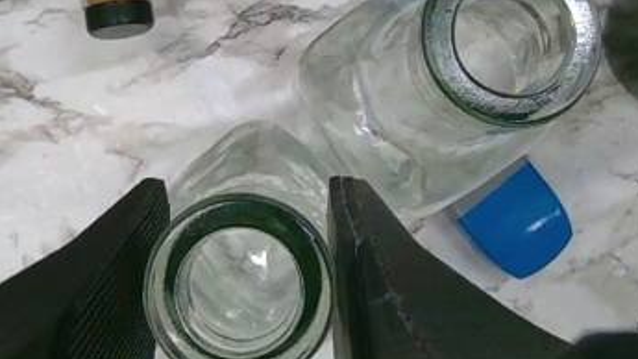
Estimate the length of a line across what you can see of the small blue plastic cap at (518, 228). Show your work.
Real span ≈ 4.2 cm
Opposite edges: (485, 255), (557, 197)
Apparent span = sqrt((557 - 485)^2 + (255 - 197)^2) = 92 px
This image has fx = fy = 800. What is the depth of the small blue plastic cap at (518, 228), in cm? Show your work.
Depth = focal length * real span / apparent span = 800 * 4.2 / 92 = 36.5 cm
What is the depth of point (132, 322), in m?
0.110
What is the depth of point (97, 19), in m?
0.329
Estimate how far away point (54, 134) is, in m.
0.380
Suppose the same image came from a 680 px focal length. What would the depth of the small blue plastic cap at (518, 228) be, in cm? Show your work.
Depth = focal length * real span / apparent span = 680 * 4.2 / 92 = 31.0 cm
